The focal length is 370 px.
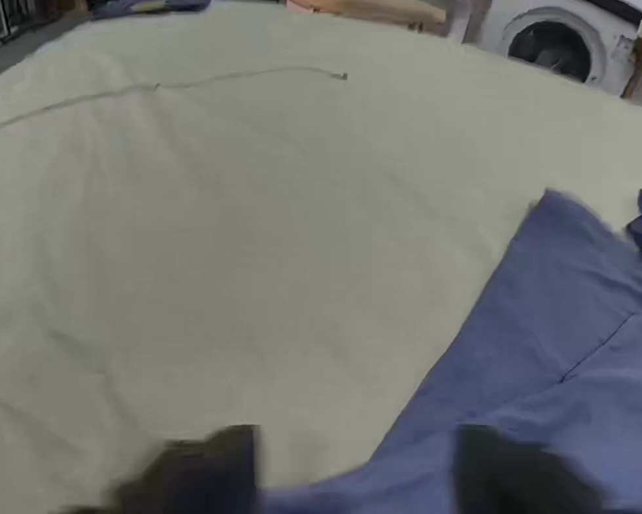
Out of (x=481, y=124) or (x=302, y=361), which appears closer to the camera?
(x=302, y=361)

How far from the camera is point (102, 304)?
0.248 m

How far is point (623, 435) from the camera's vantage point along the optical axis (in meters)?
0.207

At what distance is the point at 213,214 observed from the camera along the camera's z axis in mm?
312

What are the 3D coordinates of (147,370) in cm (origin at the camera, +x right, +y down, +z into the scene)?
(-11.6, 7.4, 22.3)

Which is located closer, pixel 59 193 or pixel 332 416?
pixel 332 416

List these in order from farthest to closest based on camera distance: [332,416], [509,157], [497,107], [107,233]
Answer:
[497,107]
[509,157]
[107,233]
[332,416]

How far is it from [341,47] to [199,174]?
0.428 m

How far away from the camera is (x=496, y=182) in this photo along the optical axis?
1.261ft

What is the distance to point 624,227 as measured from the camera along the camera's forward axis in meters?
0.361

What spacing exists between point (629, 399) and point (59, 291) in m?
0.475

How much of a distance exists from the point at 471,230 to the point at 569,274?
0.354ft

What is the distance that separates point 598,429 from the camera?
0.696 feet

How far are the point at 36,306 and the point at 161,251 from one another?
114 millimetres

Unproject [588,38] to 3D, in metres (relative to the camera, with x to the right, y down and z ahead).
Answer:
(0.983, -0.835, 0.999)

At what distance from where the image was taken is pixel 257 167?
0.356 metres

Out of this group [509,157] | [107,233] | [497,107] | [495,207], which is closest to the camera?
[107,233]

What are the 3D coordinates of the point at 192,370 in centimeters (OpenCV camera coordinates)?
(-8.5, 7.3, 22.8)

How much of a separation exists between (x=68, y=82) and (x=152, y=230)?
0.392m

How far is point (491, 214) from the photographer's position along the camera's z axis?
34.8cm

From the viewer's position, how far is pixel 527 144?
45.4 cm

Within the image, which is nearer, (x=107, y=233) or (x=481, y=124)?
(x=107, y=233)

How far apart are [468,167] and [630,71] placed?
144.1 cm
